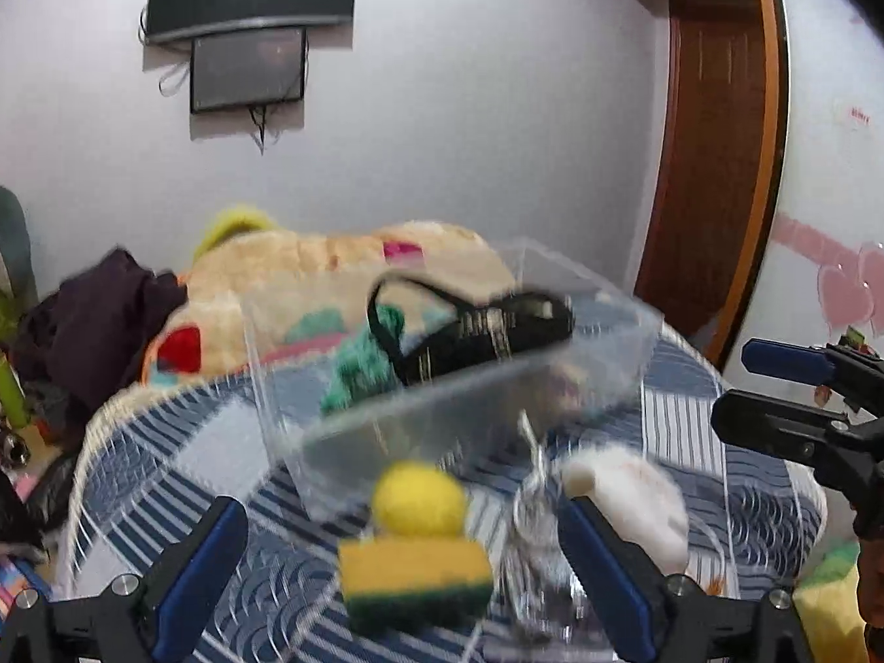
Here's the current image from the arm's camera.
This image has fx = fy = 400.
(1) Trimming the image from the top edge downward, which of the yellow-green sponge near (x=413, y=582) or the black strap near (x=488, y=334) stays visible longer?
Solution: The yellow-green sponge
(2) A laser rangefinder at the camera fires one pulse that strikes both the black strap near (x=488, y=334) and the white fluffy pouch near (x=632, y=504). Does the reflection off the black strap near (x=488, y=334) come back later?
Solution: Yes
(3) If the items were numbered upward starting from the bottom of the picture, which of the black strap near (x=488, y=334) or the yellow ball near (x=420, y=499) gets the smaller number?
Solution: The yellow ball
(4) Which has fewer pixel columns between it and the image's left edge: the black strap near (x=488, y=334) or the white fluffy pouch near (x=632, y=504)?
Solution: The black strap
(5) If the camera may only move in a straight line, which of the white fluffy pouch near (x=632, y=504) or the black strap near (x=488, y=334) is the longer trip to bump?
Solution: The black strap
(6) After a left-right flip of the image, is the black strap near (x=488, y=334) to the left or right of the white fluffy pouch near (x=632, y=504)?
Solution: Right
